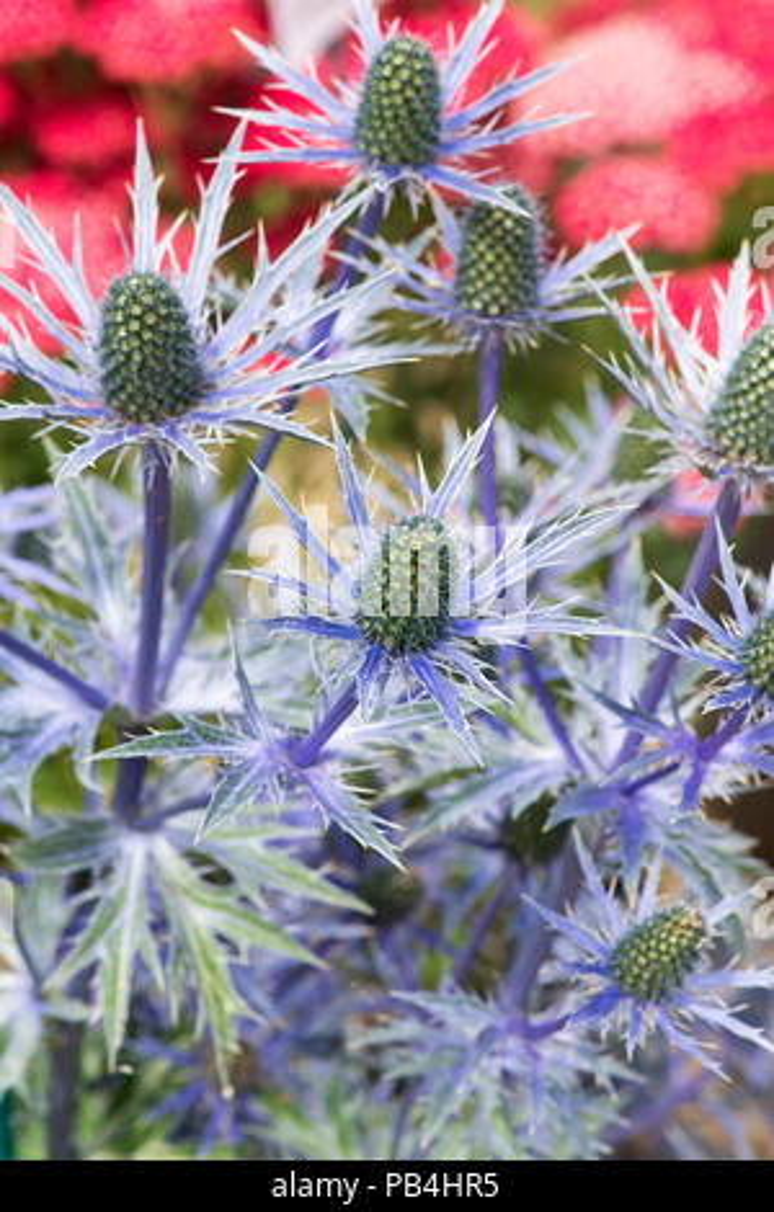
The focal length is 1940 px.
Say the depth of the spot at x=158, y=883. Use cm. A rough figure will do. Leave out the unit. 45
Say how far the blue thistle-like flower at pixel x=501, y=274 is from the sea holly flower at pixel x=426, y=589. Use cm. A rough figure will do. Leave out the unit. 10
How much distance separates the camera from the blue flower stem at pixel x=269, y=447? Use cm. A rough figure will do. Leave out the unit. 42
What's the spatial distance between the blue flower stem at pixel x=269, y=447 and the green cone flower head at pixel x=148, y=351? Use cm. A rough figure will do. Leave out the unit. 5
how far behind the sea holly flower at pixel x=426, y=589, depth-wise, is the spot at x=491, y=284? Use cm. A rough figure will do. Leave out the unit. 7
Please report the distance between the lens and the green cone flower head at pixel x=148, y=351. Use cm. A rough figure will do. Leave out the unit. 38
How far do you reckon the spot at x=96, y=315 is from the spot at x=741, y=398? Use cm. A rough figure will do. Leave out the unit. 13
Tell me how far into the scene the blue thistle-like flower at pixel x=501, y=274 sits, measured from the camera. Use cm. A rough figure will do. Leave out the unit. 43
